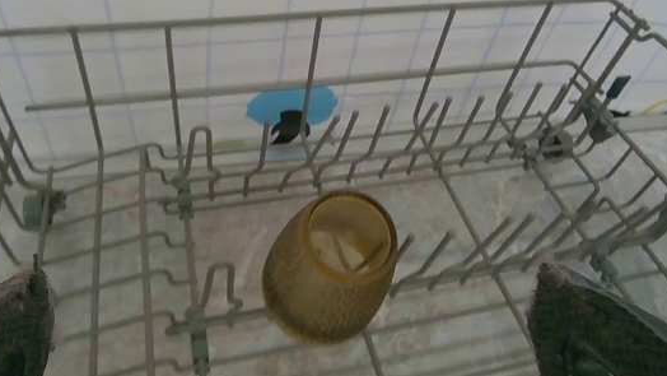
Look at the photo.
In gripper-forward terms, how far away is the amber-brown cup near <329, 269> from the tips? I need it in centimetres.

11.4

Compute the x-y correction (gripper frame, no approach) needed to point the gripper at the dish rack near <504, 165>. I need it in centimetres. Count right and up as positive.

+20.7, -18.4

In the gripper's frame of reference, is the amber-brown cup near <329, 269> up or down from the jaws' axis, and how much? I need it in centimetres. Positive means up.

-10.3

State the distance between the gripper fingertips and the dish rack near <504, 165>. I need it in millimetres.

436

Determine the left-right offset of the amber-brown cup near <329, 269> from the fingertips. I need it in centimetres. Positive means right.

+1.9

